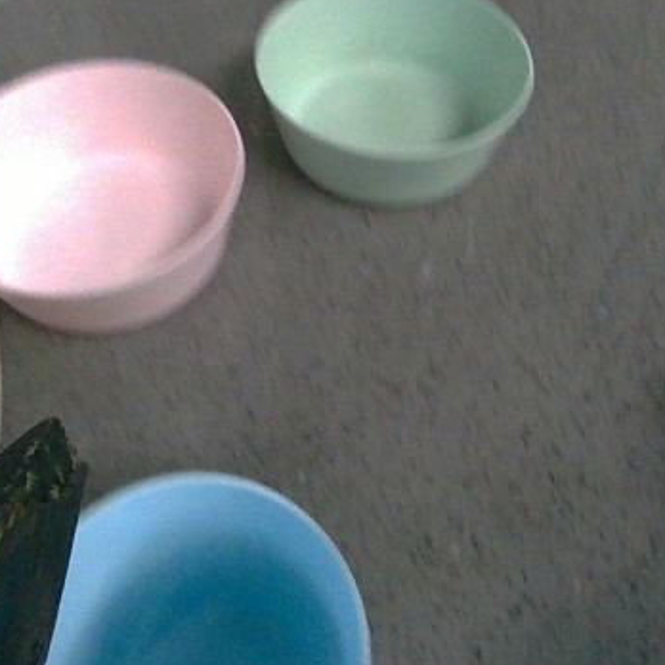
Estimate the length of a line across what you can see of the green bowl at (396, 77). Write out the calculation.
Physical span ≈ 11.6 cm
Opposite edges: (264, 88), (532, 88)
Span in the image = 532 - 264 = 268 px
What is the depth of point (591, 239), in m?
0.330
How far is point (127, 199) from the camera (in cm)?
33.9
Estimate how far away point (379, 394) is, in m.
0.286
